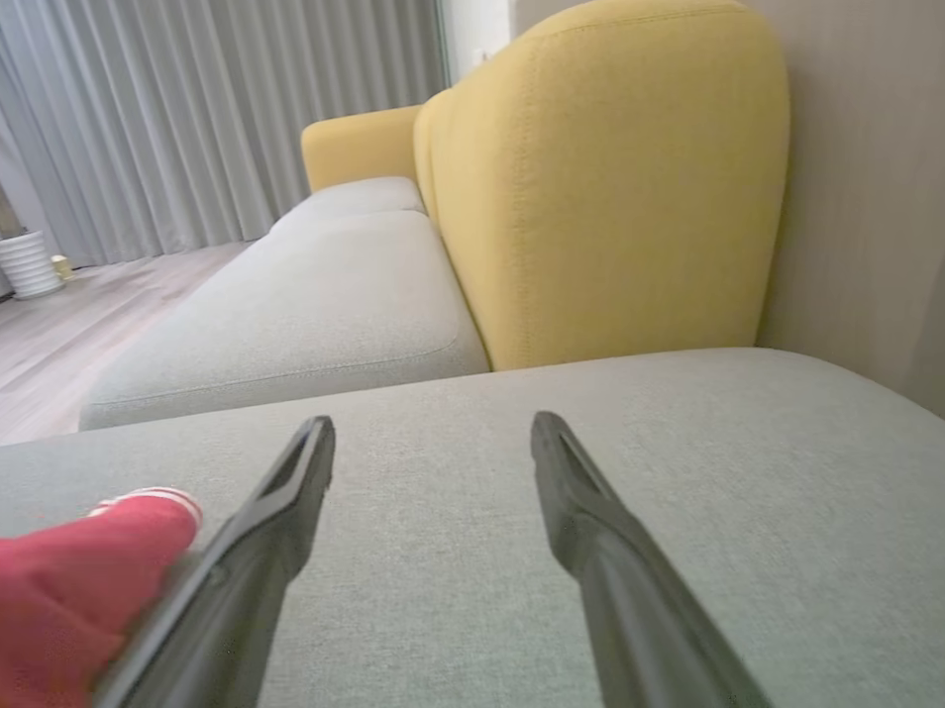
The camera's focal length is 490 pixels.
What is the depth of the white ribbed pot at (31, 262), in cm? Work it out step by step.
Physical size ≈ 27.7 cm
Opposite edges: (5, 273), (50, 255)
Size in pixels = √((50 - 5)² + (273 - 255)²) = 48 px
Depth = focal length · physical size / size in pixels = 490 · 27.7 / 48 = 282.8 cm
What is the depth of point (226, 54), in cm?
314.6
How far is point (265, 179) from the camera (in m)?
3.514
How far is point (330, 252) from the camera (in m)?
1.036
